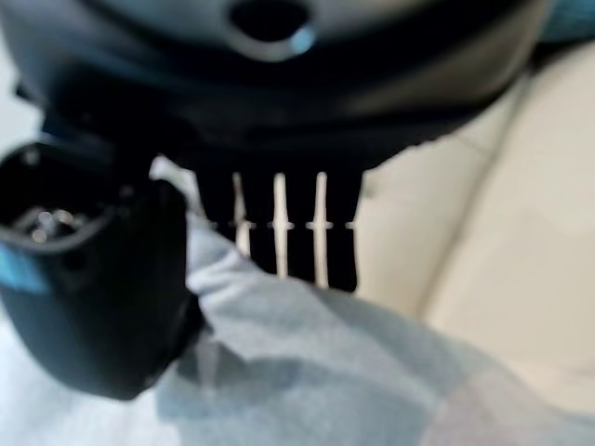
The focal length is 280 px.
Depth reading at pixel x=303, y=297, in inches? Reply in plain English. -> The depth is 4.7 inches.
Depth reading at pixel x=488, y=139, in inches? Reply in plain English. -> The depth is 18.7 inches.
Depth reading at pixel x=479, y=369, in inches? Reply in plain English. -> The depth is 4.6 inches.
